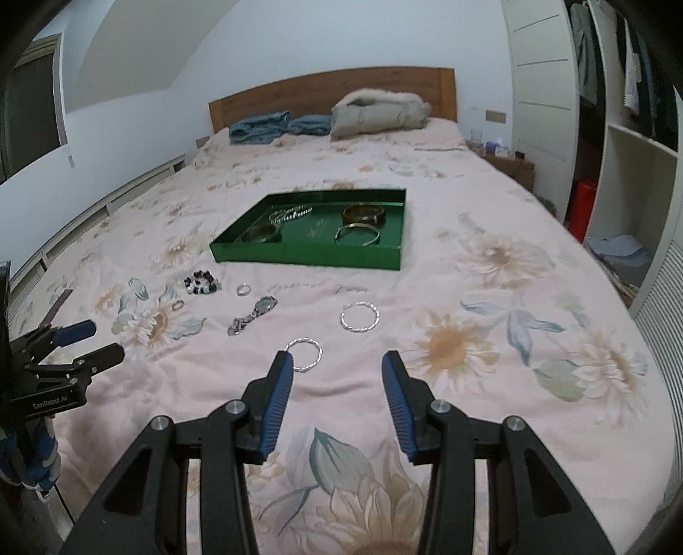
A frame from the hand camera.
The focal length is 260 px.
Prompt: How far from the camera would you say the silver watch at [252, 319] is? Round it. Tell me briefly.
Response: The camera is 29 centimeters from the silver watch at [252, 319].

Prompt: Estimate the distance that separates the floral pink bedspread at [490, 341] and the silver watch at [252, 319]. Round it. Tell me briefly.
Response: I get 25 centimeters.

Prompt: Camera-wise, the floral pink bedspread at [490, 341] or the spot at pixel [212, 489], which is closer? Tell me briefly.
Response: That would be the spot at pixel [212, 489].

Prompt: Distance of the green tray at [307, 255] from camera < 60 centimeters? (Y/N)
Response: Y

Prompt: Distance of the spot at pixel [392, 362] from the lens? Round it. Tell me briefly.
Response: About 11 centimeters from the camera.

Prompt: What is the distance between the camera and the spot at pixel [235, 300]? Round it. Tell me briefly.
Response: 32 centimeters or so.

Prompt: From this vantage point, how far off is the spot at pixel [396, 153]? Round it. Tell me briefly.
Response: 90 centimeters from the camera.

